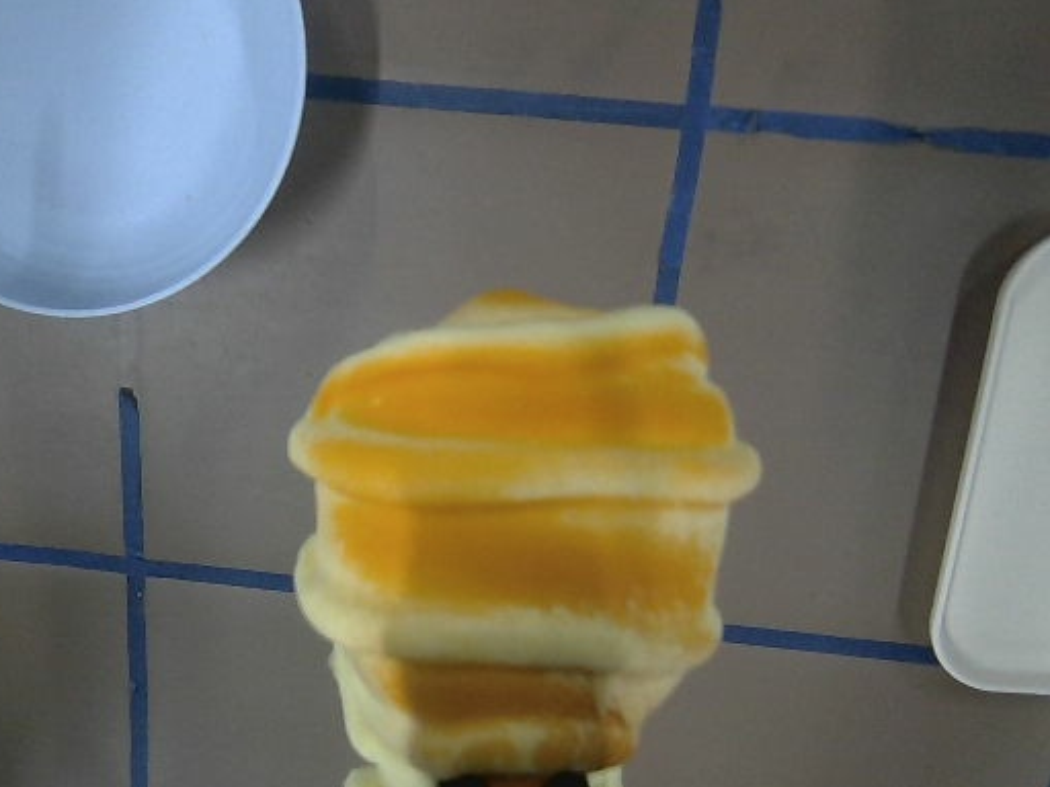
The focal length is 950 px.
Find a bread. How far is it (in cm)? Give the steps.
Location: (521, 544)
Opposite edges: (501, 291), (554, 770)
Size in the image = √((554 - 501)² + (770 - 291)²) = 482 px
Real size ≈ 8.4 cm
Depth = focal length · real size / size in the image = 950 · 8.4 / 482 = 16.6 cm
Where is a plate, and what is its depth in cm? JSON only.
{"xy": [70, 121], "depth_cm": 41.9}
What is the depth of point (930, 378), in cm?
42.3
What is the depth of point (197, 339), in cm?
44.9
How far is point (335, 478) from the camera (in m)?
0.156
